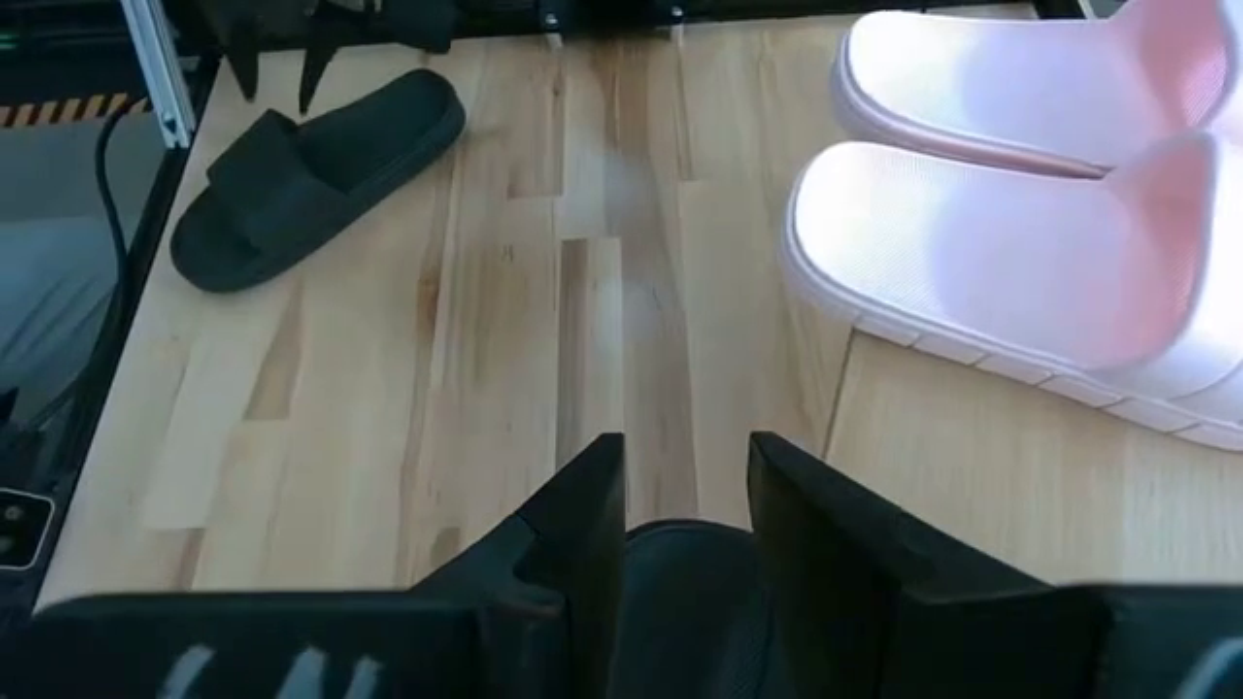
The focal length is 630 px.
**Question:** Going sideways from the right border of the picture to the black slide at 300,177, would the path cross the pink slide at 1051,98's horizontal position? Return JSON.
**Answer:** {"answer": "yes"}

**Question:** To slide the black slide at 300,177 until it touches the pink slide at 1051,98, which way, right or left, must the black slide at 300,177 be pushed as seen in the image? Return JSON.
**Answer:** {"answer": "right"}

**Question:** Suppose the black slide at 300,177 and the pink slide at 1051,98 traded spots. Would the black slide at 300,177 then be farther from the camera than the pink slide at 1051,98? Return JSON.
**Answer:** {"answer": "no"}

